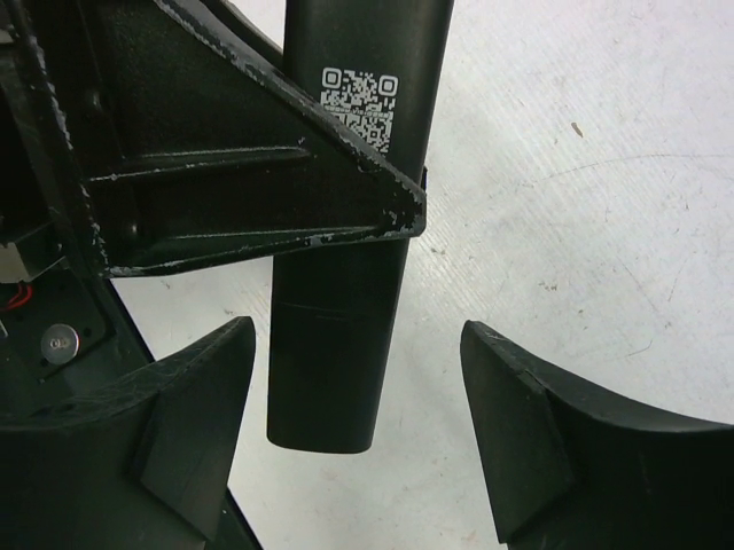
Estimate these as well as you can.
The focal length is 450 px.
[INFO] the QR-code label at (x=361, y=103) along-axis distance ahead of gripper: 2.9 centimeters
